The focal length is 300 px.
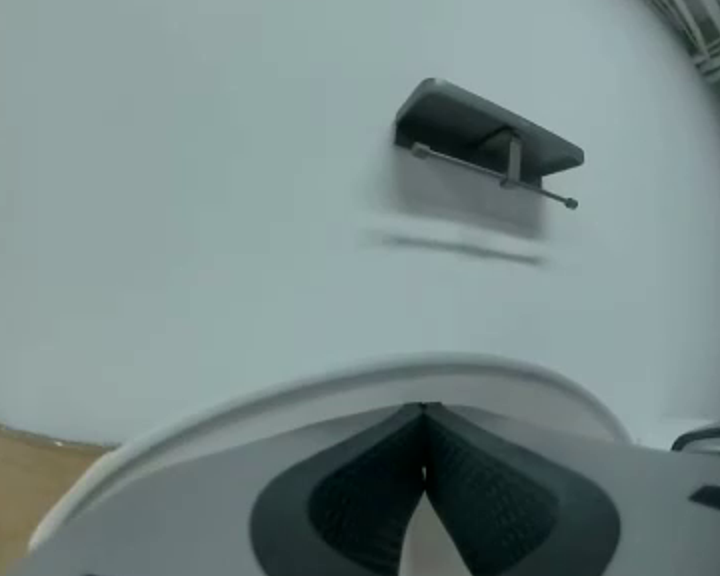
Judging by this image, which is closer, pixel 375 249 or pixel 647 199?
pixel 375 249

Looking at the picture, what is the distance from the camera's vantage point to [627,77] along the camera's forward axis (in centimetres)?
55.5

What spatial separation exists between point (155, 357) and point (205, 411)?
0.252 ft

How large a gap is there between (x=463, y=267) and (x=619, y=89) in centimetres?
77.7

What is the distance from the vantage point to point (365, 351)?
1.179 feet

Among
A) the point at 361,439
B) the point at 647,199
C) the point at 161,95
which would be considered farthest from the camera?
the point at 647,199

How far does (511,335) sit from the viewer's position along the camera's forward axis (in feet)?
1.37

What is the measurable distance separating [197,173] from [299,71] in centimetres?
18.1

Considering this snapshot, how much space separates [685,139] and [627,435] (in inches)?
45.38

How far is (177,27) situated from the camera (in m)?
0.29

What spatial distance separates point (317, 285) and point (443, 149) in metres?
0.25

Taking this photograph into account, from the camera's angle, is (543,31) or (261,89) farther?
(543,31)

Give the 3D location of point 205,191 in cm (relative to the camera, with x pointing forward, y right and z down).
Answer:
(31.3, -17.2, -10.2)

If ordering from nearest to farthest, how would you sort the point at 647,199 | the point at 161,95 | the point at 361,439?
the point at 361,439
the point at 161,95
the point at 647,199

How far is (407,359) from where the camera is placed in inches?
14.70

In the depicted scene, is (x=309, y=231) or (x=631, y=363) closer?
(x=309, y=231)

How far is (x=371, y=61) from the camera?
35.9cm

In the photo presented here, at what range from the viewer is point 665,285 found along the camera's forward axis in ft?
1.86

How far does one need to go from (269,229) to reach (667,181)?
108.6 centimetres

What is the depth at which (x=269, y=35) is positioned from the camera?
32.3 cm

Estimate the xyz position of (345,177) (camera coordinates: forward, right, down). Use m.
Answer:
(0.353, -0.021, -0.133)

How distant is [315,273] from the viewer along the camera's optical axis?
0.34 m

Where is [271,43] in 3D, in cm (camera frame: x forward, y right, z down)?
(32.4, -13.0, -31.3)
